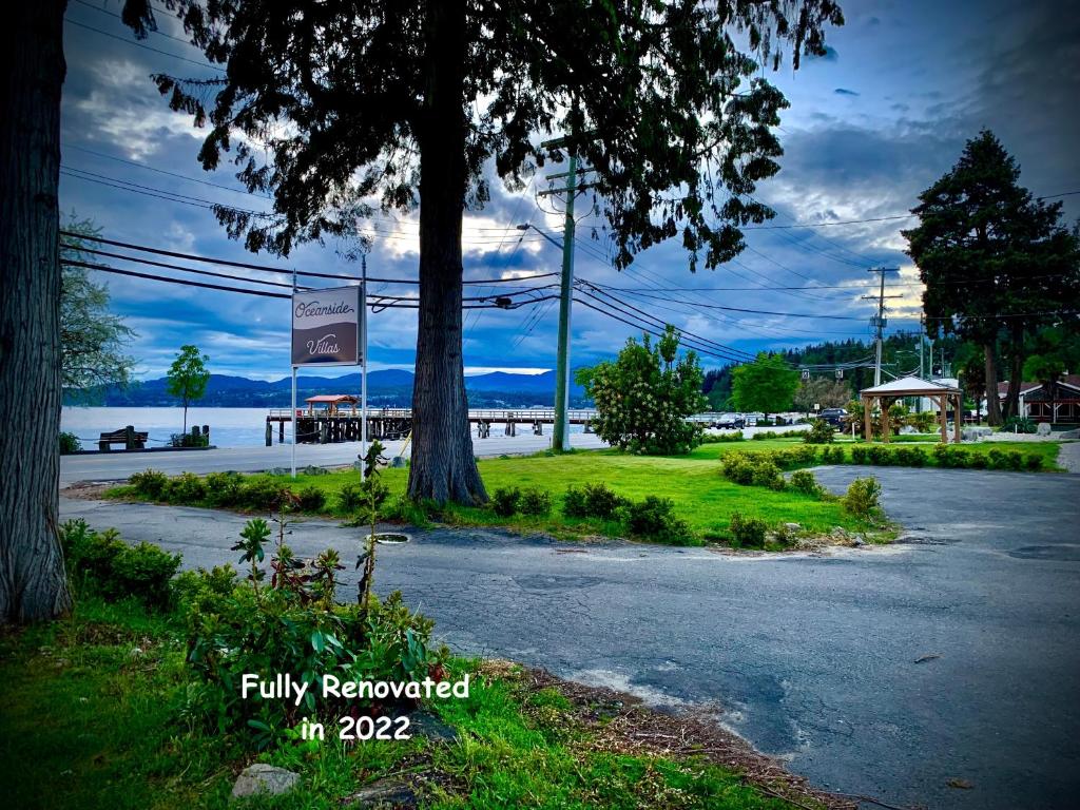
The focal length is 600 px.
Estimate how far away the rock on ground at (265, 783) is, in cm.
267.4
